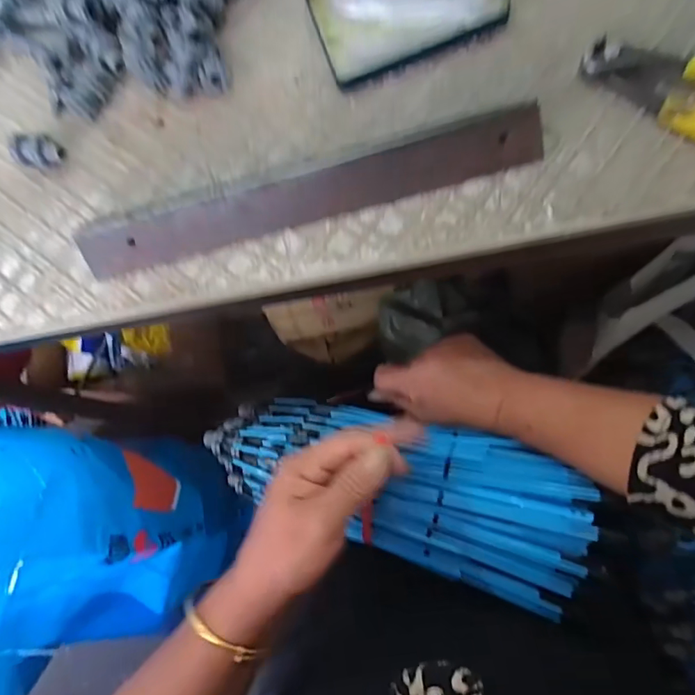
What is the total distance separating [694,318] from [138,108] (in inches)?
30.89

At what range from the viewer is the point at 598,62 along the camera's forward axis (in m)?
0.324

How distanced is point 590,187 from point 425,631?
0.355 metres

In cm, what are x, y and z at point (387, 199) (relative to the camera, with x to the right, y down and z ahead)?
(2.8, -9.8, 33.7)

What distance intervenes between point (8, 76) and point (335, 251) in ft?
1.070

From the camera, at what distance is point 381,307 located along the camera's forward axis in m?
0.984

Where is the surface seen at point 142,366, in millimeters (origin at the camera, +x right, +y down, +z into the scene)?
(-421, 46, 1030)

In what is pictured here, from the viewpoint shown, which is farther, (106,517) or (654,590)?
(654,590)

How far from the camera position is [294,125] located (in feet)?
1.217

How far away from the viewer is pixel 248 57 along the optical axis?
1.293 ft

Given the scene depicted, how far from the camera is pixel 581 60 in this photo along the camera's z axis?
1.096ft

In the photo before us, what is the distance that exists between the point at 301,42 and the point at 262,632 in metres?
0.409

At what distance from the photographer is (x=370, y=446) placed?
28.6 centimetres

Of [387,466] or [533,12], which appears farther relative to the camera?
[533,12]

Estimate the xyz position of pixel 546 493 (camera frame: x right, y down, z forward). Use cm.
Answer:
(14.0, 10.4, 33.0)

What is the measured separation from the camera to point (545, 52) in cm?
34.6

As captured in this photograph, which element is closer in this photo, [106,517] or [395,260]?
[395,260]

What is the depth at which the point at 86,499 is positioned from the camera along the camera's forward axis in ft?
1.517

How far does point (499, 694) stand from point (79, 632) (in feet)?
1.727

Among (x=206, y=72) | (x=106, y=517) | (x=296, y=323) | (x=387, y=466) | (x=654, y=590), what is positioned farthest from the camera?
(x=296, y=323)

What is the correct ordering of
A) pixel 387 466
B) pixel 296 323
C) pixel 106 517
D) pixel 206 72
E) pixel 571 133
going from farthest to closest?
pixel 296 323
pixel 106 517
pixel 206 72
pixel 571 133
pixel 387 466

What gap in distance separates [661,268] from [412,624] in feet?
1.707

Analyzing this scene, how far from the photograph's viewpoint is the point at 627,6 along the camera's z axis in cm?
34.3
